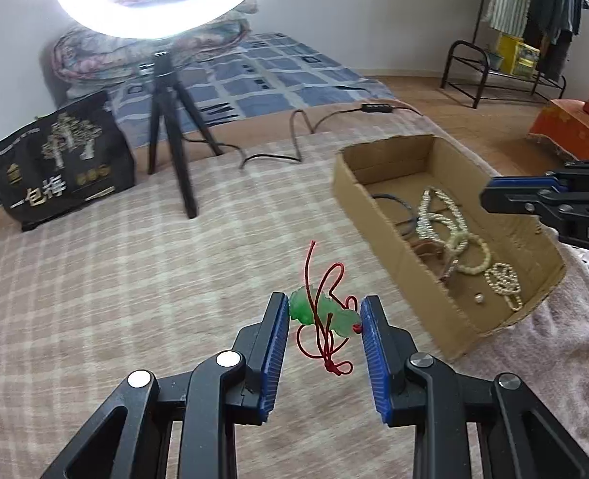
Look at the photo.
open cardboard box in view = yes
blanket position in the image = [95, 290]
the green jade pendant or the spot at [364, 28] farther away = spot at [364, 28]
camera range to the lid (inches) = not in the image
